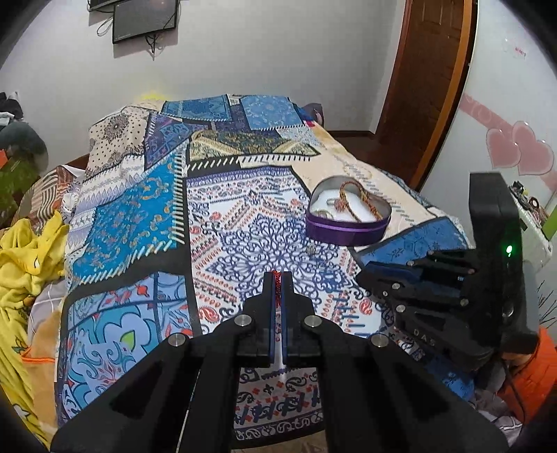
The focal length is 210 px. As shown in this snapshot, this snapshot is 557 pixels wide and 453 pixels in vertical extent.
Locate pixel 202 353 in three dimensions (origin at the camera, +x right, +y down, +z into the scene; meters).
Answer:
(-0.028, 0.047, 0.064)

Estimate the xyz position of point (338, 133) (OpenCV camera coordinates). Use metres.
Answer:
(0.587, -0.895, 1.927)

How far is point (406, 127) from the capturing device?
159.0 cm

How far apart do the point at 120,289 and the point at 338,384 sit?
0.19 metres

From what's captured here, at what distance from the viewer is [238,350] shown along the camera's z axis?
0.07 metres

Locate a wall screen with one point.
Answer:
(144, 17)

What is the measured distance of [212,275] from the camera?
0.599ft

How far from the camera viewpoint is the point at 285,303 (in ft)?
0.31

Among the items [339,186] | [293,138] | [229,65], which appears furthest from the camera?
[229,65]

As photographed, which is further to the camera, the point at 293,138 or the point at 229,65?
the point at 229,65

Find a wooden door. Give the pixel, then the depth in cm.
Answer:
[428,87], 120.2 cm

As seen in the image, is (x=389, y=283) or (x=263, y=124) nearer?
(x=389, y=283)

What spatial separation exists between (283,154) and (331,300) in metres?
0.27

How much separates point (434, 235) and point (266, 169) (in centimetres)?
26.1

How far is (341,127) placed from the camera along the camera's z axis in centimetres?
189.0

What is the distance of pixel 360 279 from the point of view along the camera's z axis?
189 millimetres

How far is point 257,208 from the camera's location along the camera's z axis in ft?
0.89

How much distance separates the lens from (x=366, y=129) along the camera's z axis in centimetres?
204.5

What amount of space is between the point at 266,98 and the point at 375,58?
5.177ft

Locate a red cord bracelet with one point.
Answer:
[277, 283]
